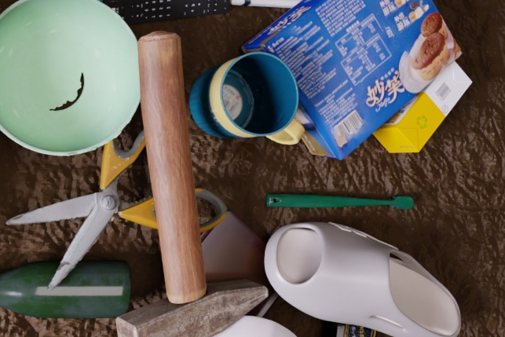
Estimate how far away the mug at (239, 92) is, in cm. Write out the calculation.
Edges: (189, 97), (298, 97)
Actual size: about 11.3 cm
Apparent size = 298 - 189 = 109 px
Focal length: about 720 px
Depth = focal length * actual size / apparent size = 720 * 11.3 / 109 = 74.6 cm
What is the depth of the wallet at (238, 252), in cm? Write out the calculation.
Edges: (229, 210), (229, 280)
Actual size: about 7.5 cm
Apparent size = 280 - 210 = 70 px
Depth = focal length * actual size / apparent size = 720 * 7.5 / 70 = 77.1 cm
